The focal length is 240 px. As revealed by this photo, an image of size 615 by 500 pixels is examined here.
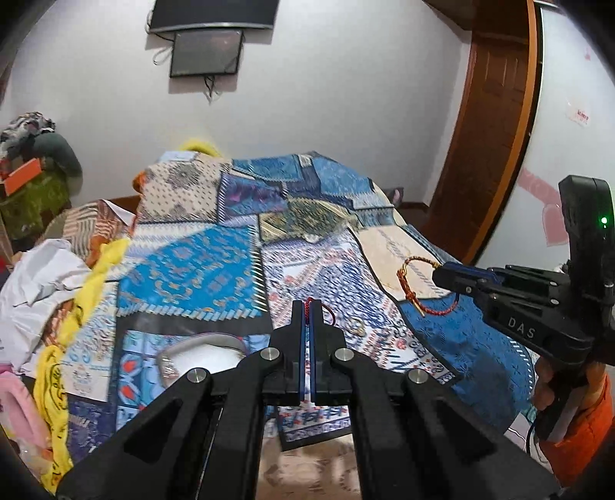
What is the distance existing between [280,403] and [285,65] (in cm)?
157.0

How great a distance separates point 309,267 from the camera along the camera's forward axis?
358mm

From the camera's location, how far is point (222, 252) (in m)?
0.381

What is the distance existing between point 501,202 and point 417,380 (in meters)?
1.354

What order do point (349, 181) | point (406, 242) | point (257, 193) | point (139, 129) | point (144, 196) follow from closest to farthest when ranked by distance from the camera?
point (406, 242) < point (144, 196) < point (257, 193) < point (349, 181) < point (139, 129)

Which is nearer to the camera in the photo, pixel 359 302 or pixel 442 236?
pixel 359 302

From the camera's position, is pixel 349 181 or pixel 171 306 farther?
pixel 349 181

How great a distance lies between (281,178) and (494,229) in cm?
118.1

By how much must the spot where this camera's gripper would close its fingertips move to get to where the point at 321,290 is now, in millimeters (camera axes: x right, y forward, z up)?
(17, 164, -19)

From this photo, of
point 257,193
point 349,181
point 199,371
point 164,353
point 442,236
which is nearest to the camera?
point 199,371

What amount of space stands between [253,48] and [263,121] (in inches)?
19.62

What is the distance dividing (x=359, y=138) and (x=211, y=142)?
3.456ft

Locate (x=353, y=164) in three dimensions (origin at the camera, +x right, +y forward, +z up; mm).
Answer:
(354, 1734, 645)

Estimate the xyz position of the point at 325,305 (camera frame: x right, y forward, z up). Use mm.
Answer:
(20, 267, -67)

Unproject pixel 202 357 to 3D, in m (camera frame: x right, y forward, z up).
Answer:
(-0.109, 0.209, -0.113)

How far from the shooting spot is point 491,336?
24.4 centimetres

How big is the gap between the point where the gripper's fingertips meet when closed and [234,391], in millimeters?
75

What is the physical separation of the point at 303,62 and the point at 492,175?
1.596 metres

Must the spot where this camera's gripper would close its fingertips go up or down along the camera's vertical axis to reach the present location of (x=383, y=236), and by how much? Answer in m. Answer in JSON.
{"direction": "up", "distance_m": 0.059}

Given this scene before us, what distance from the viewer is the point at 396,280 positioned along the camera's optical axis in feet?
1.134

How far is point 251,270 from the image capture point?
345 millimetres

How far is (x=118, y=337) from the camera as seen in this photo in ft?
0.700

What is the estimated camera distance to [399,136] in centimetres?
169.0

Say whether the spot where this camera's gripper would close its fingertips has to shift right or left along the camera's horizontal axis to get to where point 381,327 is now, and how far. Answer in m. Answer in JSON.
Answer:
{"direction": "right", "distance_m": 0.085}

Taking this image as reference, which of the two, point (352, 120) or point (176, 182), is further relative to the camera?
point (352, 120)

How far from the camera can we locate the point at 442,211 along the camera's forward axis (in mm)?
1986

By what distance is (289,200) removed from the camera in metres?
0.582
